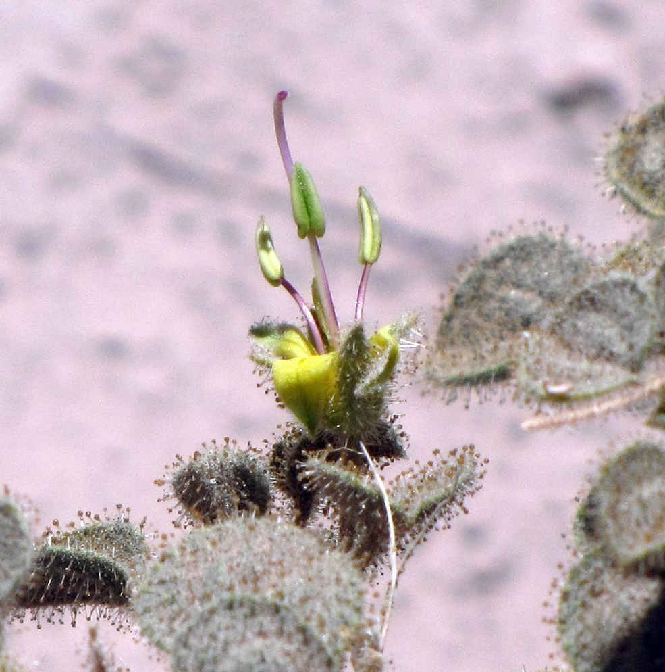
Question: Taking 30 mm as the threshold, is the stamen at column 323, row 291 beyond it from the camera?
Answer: yes

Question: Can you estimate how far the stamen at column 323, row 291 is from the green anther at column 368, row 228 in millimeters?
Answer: 4 mm

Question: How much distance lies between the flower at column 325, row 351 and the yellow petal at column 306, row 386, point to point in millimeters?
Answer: 4 mm

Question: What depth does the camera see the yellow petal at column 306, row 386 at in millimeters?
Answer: 75 mm

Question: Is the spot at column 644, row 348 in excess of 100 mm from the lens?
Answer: no

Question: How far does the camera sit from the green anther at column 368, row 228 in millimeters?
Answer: 80 mm

